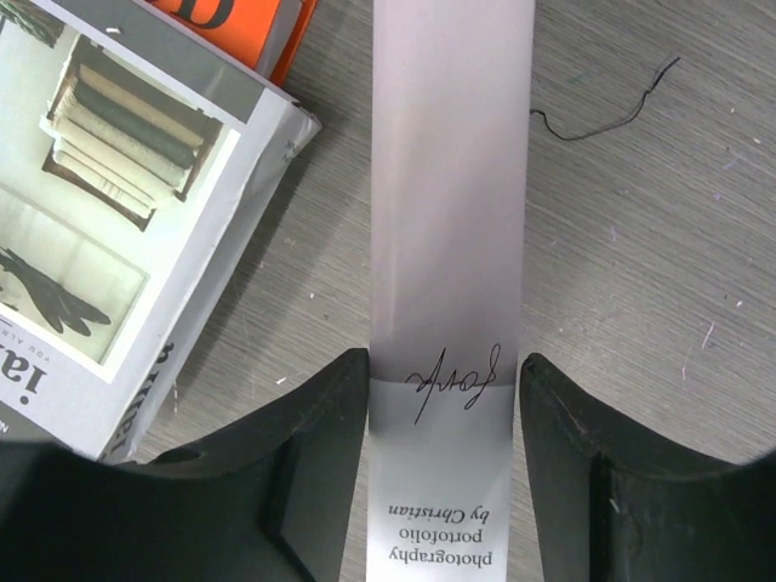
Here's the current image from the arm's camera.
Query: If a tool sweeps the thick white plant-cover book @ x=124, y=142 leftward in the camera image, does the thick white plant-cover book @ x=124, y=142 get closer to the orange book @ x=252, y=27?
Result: No.
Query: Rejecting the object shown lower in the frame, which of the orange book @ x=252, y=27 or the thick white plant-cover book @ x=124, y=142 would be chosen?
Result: The orange book.
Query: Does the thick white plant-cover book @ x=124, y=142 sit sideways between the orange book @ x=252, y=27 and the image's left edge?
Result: Yes.
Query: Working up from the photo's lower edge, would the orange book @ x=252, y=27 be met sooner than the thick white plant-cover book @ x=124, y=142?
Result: No.
